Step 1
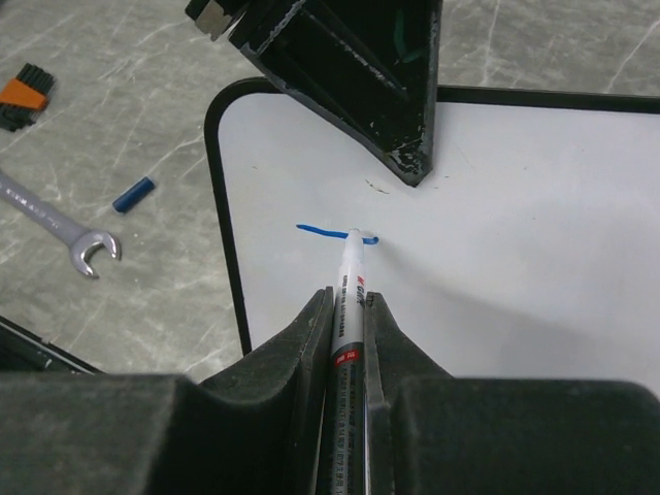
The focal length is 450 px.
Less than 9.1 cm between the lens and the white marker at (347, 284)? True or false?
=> False
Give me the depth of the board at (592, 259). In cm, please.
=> About 18.3 cm
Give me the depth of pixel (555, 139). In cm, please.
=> About 16.3 cm
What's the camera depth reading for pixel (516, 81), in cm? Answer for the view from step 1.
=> About 44.2 cm
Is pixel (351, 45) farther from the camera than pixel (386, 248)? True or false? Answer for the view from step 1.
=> False
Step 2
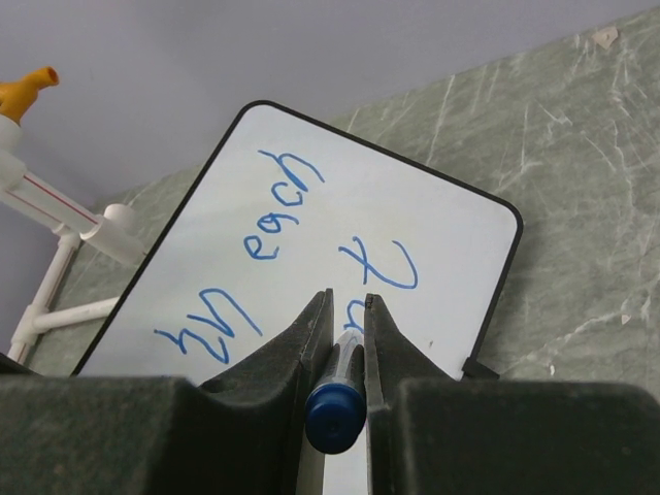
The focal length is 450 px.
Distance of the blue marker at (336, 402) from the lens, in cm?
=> About 8.6 cm
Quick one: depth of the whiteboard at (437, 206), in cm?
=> About 41.7 cm
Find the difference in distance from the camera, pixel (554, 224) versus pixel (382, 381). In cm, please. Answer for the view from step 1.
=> About 10.1 cm
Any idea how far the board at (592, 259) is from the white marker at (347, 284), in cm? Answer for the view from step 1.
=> About 11.3 cm
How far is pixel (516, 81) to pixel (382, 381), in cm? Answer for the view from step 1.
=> About 45.1 cm
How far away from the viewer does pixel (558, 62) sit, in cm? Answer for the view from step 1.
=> About 44.4 cm
